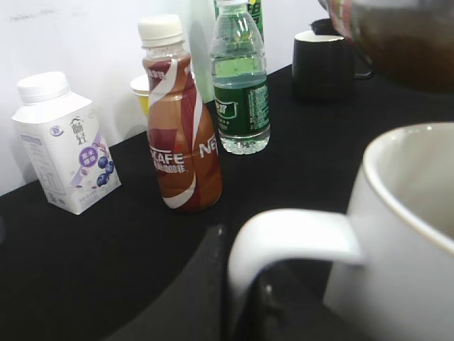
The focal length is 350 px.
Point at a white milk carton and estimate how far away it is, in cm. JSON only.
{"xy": [64, 152], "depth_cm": 30.7}
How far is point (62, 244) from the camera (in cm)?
29.2
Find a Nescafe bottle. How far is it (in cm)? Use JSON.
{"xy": [180, 134], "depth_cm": 27.3}
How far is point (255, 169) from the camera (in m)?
0.358
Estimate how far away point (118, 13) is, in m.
0.424
